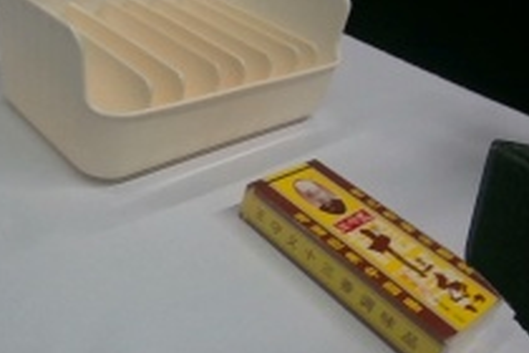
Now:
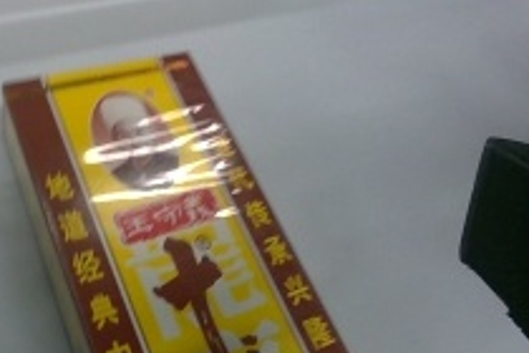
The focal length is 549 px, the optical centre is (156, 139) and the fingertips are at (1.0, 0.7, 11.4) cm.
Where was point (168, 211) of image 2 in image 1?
[352, 220]
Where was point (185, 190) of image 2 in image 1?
[353, 211]
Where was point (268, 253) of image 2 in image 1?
[404, 228]
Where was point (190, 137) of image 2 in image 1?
[341, 191]
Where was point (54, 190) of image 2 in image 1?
[301, 219]
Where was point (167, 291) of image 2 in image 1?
[373, 247]
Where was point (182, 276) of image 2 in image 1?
[375, 241]
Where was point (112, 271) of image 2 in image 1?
[345, 243]
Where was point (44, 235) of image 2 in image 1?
[300, 243]
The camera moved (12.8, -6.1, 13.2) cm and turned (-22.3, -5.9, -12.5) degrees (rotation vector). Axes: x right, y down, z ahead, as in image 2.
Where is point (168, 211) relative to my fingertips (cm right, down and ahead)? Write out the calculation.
Match in image 1: (352, 220)
Lens distortion: small
With the camera's turn undone = (352, 220) rotated by (22.3, 5.9, 12.5) degrees = (420, 53)
Disparity in x = 420 - 168 = 252 px
Pixels from centre = 420 - 156 = 264 px
Depth = (focal length * move right - pixels from centre * move ahead) / disparity = (549 * 12.8 - 264 * 13.2) / 252 = (7027.2 - 3484.8) / 252 = 3542.4 / 252 = 14.1 cm
Right of the camera = (x - centre x) * depth / focal length = (168 - 156) * 14.1 / 549 = 0.3 cm
Down from the camera = (y - centre y) * depth / focal length = (211 - 139) * 14.1 / 549 = 1.8 cm
From the fingertips = (right, down, depth) - fingertips = (0.3, 1.8, 14.1) - (1.0, 0.7, 11.4) = (-0.7, 1.1, 2.7) cm
Between the fingers? no
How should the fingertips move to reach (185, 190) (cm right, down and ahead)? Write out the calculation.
Match in image 1: (353, 211)
Lens distortion: small
With the camera's turn undone = (353, 211) rotated by (22.3, 5.9, 12.5) degrees = (424, 44)
Disparity in x = 424 - 185 = 239 px
Pixels from centre = 424 - 156 = 268 px
Depth = (focal length * move right - pixels from centre * move ahead) / disparity = (549 * 12.8 - 268 * 13.2) / 239 = (7027.2 - 3537.6) / 239 = 3489.6 / 239 = 14.6 cm
Right of the camera = (x - centre x) * depth / focal length = (185 - 156) * 14.6 / 549 = 0.8 cm
Down from the camera = (y - centre y) * depth / focal length = (190 - 139) * 14.6 / 549 = 1.4 cm
From the fingertips = (right, down, depth) - fingertips = (0.8, 1.4, 14.6) - (1.0, 0.7, 11.4) = (-0.2, 0.7, 3.2) cm
Between the fingers? no
